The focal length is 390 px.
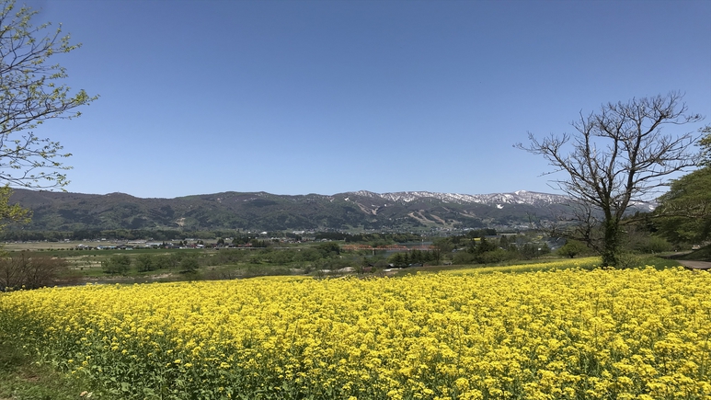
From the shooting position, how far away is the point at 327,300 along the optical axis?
1192 cm

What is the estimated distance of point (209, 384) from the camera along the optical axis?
24.2 ft

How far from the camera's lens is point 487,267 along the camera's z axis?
128ft

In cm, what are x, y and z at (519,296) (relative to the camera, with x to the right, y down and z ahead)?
(472, 278, 1120)

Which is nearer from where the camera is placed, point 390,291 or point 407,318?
point 407,318

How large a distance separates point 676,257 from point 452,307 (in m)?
45.7

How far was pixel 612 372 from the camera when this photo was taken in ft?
19.7

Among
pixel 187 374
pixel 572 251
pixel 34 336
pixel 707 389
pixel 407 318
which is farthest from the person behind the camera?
pixel 572 251

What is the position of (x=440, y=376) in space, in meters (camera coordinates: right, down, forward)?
(1.33, 2.78, 6.11)

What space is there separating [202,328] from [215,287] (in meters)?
9.75

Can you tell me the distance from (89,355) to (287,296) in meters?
5.60

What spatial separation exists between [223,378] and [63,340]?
302 inches

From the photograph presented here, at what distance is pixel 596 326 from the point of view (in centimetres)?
724

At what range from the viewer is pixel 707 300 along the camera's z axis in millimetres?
8977

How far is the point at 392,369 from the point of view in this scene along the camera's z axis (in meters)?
6.25

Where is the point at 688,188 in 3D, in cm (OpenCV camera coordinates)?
(4448, -147, 5197)

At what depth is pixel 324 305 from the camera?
1122cm

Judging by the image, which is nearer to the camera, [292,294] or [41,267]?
[292,294]

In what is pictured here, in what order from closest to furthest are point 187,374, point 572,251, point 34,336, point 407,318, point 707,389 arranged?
point 707,389 → point 187,374 → point 407,318 → point 34,336 → point 572,251

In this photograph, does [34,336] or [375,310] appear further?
[34,336]

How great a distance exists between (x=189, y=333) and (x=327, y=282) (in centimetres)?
916

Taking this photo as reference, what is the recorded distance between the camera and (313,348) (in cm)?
713

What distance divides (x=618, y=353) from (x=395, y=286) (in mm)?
9065
